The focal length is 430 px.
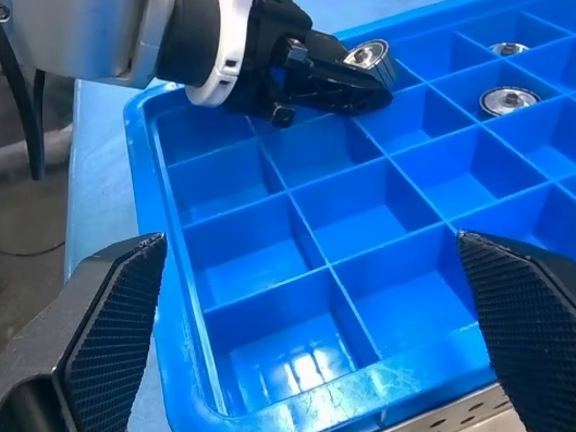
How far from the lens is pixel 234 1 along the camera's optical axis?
0.626 feet

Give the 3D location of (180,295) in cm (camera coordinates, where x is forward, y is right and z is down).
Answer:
(15.3, -3.9, 2.8)

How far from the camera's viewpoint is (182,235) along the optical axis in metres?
0.191

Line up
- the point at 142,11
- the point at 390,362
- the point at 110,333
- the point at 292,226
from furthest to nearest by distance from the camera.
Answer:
the point at 292,226 > the point at 142,11 > the point at 390,362 > the point at 110,333

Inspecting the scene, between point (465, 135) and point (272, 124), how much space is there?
104 mm

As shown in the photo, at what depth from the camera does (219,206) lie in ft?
0.846

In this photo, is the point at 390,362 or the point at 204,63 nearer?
the point at 390,362

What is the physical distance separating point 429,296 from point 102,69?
0.183 metres

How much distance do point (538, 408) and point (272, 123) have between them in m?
0.181

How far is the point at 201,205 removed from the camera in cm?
25.8

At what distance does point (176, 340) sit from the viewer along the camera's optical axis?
141 mm

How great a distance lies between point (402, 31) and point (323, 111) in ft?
0.294

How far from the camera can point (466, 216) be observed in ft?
0.638

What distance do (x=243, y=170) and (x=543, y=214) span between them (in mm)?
157

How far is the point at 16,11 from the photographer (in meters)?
0.156

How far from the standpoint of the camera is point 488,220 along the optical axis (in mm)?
202

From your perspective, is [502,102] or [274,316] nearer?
[274,316]

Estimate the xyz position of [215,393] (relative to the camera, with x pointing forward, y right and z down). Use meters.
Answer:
(0.134, -0.023, 0.055)

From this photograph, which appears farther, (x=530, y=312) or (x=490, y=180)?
(x=490, y=180)

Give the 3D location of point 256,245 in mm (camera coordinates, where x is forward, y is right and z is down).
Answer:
(229, -17, 15)

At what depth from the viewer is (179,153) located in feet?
0.893

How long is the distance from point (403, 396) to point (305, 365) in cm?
7.7

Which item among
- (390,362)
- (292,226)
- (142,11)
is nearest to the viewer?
(390,362)
